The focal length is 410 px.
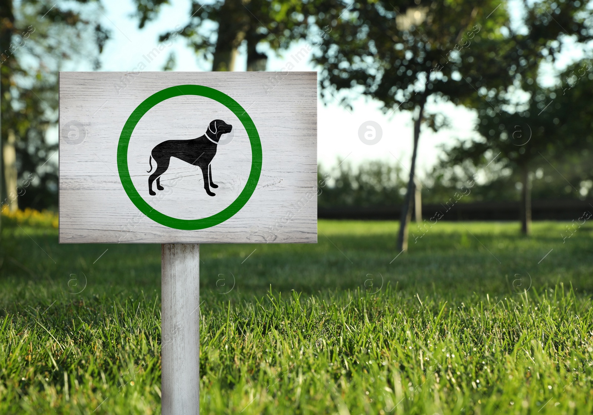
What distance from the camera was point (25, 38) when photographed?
584 centimetres

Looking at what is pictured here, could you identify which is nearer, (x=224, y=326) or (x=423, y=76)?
(x=224, y=326)

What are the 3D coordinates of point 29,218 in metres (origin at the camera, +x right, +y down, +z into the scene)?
(-8.22, 0.35, 12.73)

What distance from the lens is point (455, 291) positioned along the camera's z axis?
3.99 m

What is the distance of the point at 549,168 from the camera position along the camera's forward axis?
22.9m

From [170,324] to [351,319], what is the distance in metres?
1.17

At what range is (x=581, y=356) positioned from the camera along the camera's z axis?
219 centimetres

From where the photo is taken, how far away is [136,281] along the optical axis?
493 centimetres

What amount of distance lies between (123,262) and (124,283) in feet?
7.66

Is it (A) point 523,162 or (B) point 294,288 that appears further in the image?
(A) point 523,162

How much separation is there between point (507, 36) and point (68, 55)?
10089 mm

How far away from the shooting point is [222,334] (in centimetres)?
243

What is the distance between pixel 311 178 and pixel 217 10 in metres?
7.13

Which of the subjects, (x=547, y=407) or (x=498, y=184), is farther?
(x=498, y=184)

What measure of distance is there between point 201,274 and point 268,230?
4004 millimetres

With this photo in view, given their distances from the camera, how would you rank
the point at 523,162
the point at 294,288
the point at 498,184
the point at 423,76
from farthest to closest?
the point at 498,184
the point at 523,162
the point at 423,76
the point at 294,288

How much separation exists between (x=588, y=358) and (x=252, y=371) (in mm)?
1789

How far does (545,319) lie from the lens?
266 centimetres

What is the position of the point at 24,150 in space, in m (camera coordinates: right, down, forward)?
(-19.12, -4.03, 29.03)

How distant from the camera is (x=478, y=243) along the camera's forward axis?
946 centimetres

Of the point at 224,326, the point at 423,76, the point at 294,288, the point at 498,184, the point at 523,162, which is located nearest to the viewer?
the point at 224,326

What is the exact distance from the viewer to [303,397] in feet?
5.69

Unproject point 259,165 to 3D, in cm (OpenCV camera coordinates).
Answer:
(-17, -19, 190)
